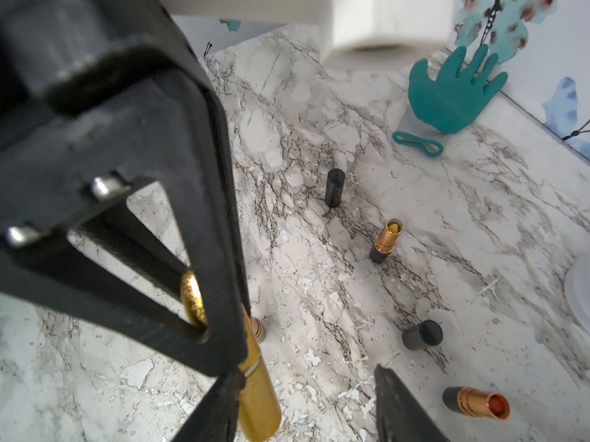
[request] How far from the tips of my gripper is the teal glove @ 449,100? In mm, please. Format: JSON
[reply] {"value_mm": 433}
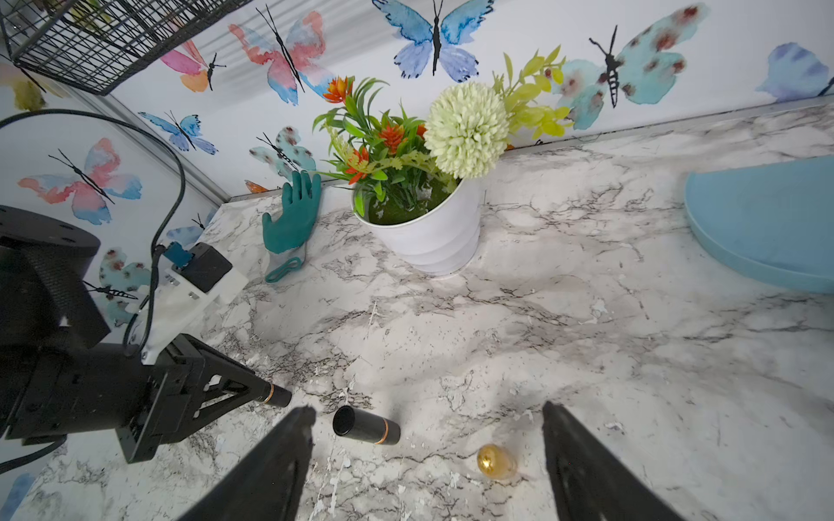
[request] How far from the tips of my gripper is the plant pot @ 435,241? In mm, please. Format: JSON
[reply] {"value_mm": 192}
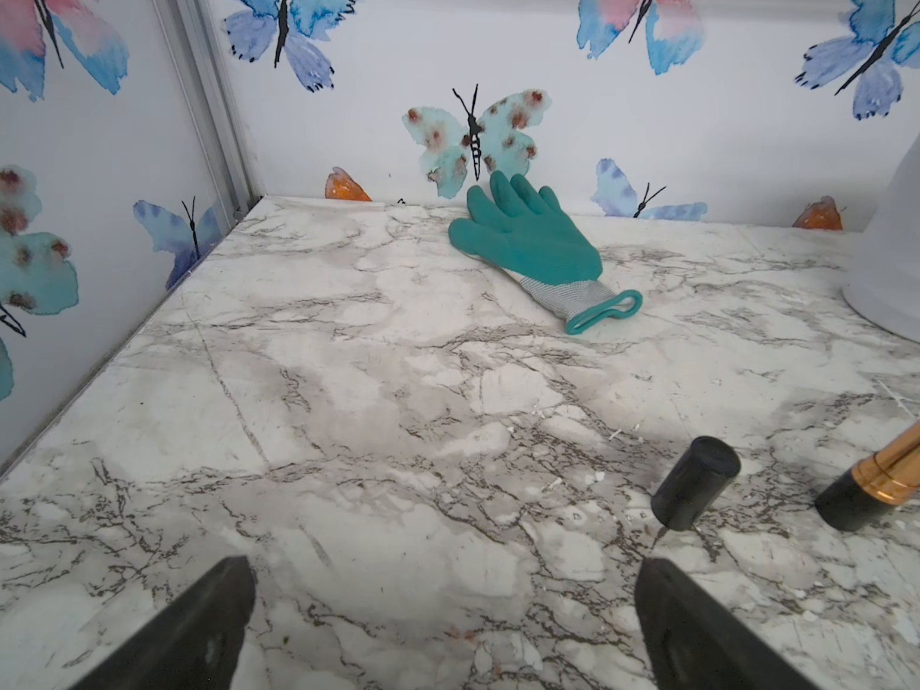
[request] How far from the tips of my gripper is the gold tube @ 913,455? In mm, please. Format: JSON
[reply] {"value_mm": 204}
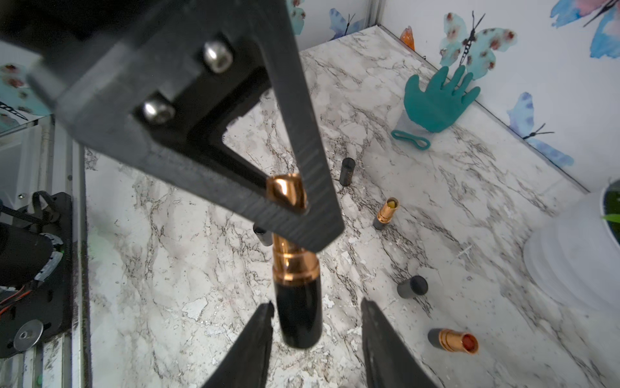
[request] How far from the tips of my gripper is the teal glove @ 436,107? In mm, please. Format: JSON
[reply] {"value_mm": 444}
